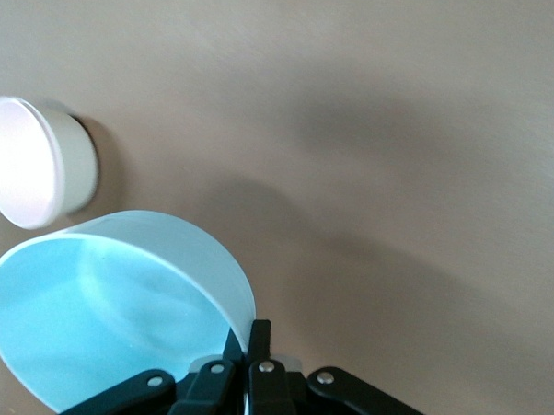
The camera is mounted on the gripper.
What's the depth to the bowl at [116, 315]? -> Around 0.187 m.
What is the distance between the point at [504, 362] and the bowl at [116, 315], measured point to point? -> Around 0.232 m.
From this vantage point, how far off is the point at [432, 289]? -> Around 0.231 m.
Which is closest to the camera between the point at [504, 362] and the point at [190, 90]? -> The point at [504, 362].
